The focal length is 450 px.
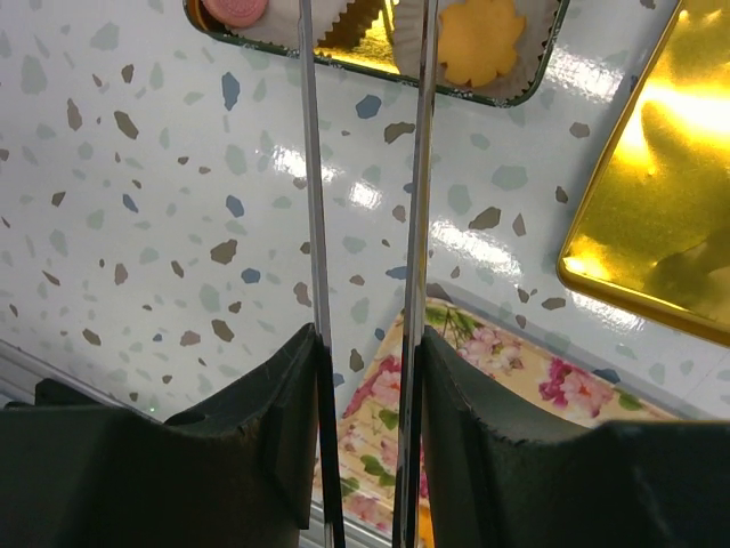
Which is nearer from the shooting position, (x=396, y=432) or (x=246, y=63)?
(x=246, y=63)

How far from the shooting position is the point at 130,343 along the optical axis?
38.2cm

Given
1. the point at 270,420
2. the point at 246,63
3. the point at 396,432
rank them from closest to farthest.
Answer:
1. the point at 270,420
2. the point at 246,63
3. the point at 396,432

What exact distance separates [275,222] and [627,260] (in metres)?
0.219

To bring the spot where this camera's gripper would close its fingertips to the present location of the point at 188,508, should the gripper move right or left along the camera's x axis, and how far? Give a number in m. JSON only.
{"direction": "left", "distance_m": 0.019}

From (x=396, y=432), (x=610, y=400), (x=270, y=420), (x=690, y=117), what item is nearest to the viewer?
(x=270, y=420)

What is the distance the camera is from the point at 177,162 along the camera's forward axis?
30.5 centimetres

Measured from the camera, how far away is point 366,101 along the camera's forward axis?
0.259 meters

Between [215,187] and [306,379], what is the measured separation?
23.5 centimetres

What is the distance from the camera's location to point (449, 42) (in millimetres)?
220

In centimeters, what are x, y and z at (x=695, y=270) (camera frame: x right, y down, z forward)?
(18.0, -0.6, 24.9)

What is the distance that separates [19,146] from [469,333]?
357 mm

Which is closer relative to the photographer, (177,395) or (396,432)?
(396,432)

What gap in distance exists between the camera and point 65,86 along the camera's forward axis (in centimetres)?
30.3

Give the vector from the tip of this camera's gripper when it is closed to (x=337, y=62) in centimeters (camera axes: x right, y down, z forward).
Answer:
(-1.6, -12.2, 6.3)

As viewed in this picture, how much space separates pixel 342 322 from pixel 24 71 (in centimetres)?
28.0

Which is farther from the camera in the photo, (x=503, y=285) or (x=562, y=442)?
(x=503, y=285)

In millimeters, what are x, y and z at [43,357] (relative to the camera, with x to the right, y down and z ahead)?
(-311, 72, 418)

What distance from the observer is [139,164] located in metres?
0.312

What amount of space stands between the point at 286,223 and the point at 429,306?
0.361 feet

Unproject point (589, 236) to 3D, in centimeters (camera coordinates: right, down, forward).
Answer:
(12.3, -2.5, 25.5)

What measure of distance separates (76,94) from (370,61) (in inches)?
8.58

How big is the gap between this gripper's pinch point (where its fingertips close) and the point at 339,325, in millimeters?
176

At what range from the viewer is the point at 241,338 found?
349 mm

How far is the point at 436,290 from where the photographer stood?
0.294 m

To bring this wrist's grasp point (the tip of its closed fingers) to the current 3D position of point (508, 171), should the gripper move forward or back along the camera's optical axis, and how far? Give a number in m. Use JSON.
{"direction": "forward", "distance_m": 0.106}

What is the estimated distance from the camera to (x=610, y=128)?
23.4 cm
